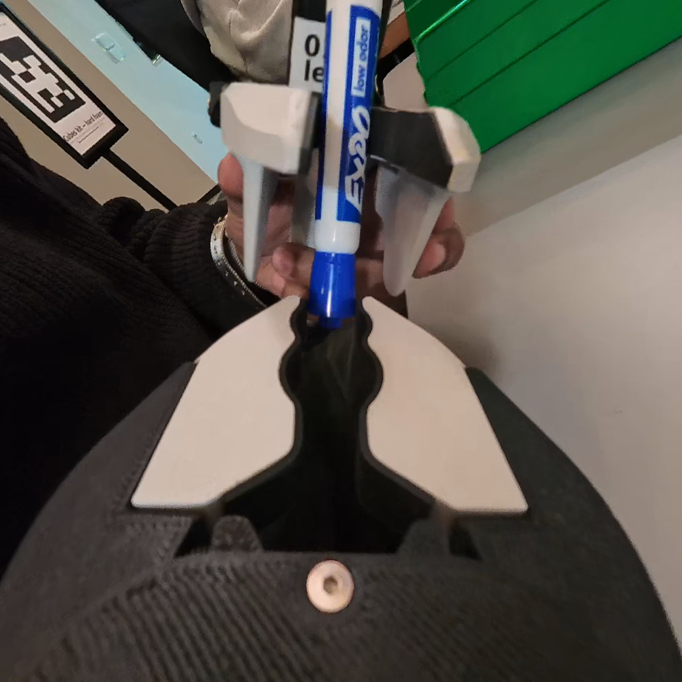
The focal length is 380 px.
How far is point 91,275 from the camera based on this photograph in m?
0.258

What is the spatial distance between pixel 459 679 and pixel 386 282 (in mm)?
119

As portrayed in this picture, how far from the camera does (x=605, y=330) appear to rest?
0.578ft

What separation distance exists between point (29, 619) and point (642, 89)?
13.93 inches

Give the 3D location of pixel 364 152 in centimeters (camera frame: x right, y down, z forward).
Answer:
(0.7, -5.9, 11.5)

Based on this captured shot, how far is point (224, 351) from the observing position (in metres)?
0.099

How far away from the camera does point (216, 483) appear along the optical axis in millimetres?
68

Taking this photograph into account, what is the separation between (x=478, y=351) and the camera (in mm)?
210

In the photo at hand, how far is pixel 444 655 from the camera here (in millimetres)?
47

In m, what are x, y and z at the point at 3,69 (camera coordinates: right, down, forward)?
(-0.639, -0.515, 0.679)

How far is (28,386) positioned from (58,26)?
4296 mm

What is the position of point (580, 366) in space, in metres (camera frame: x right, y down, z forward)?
(0.107, 0.011, 0.175)

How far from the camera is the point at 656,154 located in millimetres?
206

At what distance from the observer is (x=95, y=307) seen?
245 mm

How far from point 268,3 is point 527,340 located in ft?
2.933

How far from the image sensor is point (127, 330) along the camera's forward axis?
26.3cm

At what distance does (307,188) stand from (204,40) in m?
1.092

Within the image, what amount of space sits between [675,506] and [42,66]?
1.171 metres
